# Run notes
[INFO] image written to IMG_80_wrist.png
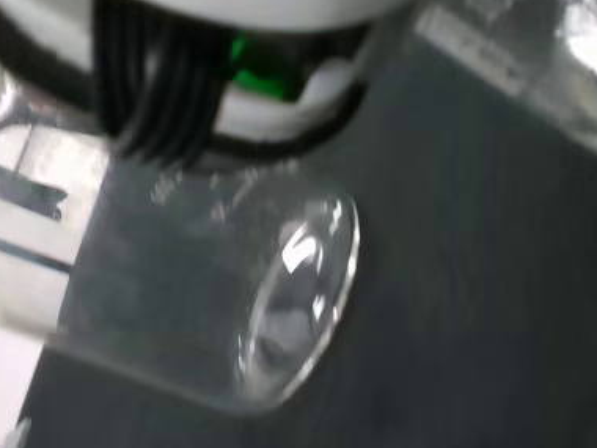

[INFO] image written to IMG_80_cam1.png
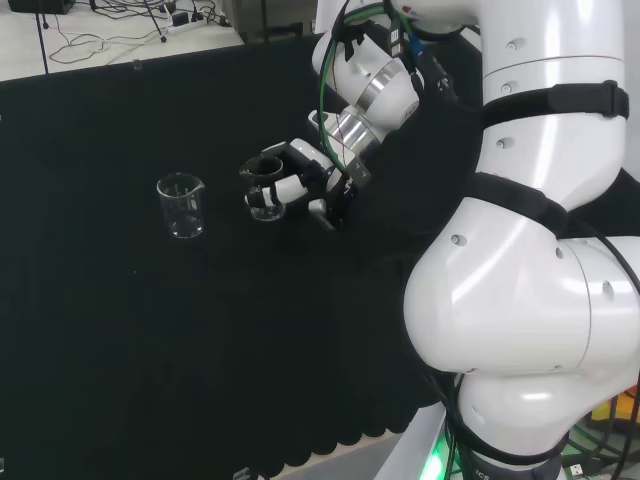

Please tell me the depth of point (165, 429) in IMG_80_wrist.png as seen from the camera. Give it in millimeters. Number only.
291

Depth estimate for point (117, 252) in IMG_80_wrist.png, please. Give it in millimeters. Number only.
204

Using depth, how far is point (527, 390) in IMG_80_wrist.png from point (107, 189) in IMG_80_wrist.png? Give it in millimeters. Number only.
98

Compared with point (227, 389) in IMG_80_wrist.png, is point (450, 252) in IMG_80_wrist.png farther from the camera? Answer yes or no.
no

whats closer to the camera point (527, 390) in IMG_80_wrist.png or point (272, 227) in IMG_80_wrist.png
point (527, 390) in IMG_80_wrist.png

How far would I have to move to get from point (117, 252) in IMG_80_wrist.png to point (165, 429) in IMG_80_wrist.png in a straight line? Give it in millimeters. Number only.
103

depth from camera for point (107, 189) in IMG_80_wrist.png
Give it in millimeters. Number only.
200

